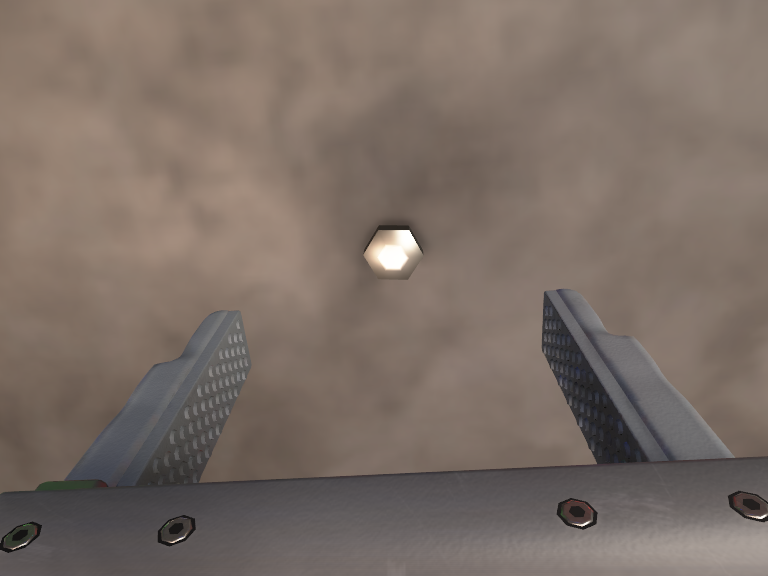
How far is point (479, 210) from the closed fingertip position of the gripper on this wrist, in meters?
0.090

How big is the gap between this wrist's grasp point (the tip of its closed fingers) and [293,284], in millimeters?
95

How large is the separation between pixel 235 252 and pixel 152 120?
0.063m

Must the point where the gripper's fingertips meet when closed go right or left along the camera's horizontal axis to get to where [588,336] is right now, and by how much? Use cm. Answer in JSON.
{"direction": "right", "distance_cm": 4.7}

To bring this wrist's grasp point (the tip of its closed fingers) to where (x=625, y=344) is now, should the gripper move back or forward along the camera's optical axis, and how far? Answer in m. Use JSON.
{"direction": "back", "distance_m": 0.039}

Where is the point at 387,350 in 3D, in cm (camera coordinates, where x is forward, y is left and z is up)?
(25.9, -0.2, -3.0)

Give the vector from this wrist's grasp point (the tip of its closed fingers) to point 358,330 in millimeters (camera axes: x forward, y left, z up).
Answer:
(92, 15, -8)

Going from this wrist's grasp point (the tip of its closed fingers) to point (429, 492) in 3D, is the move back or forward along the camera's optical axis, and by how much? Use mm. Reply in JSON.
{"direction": "back", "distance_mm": 92}

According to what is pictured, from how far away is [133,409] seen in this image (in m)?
0.117

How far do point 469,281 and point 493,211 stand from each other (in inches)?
1.32

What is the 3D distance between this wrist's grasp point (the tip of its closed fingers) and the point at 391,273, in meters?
0.072

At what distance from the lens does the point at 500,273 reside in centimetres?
24.2

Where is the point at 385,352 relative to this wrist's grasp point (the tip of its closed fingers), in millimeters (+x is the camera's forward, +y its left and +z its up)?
(96, 2, -19)

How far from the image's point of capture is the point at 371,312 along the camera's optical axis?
0.251 metres

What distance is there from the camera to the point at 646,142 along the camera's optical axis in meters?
0.218

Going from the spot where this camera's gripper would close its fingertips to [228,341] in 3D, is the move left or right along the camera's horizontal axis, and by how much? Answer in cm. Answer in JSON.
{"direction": "left", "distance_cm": 4.6}

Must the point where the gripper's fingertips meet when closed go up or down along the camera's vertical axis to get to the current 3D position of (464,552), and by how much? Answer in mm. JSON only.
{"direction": "down", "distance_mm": 18}

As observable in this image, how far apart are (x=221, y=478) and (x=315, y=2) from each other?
9.39 inches

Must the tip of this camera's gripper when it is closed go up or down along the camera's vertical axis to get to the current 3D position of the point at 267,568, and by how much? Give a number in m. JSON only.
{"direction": "down", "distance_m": 0.020}

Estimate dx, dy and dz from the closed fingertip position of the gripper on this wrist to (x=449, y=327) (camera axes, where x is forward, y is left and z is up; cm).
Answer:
(9.0, -2.8, -0.6)
